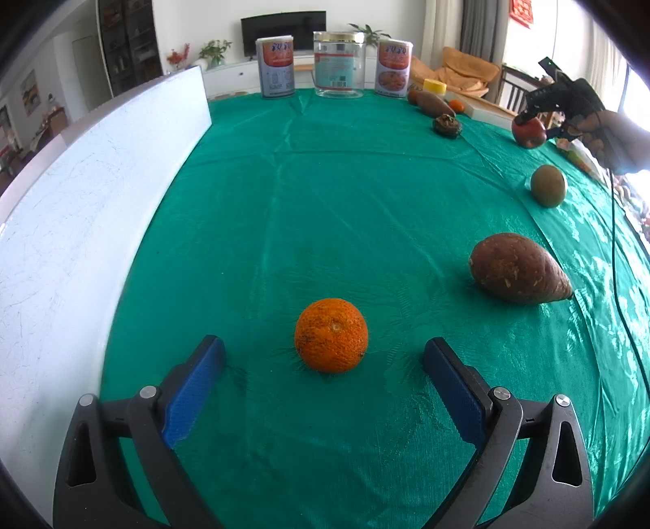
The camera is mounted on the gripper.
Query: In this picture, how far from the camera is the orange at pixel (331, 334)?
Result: roughly 94 millimetres
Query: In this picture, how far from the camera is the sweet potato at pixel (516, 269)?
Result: roughly 104 millimetres
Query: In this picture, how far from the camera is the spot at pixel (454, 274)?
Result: roughly 139 millimetres
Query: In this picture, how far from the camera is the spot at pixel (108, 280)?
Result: roughly 118 millimetres
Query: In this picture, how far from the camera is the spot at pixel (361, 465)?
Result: roughly 81 millimetres
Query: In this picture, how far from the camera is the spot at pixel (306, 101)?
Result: roughly 343 millimetres
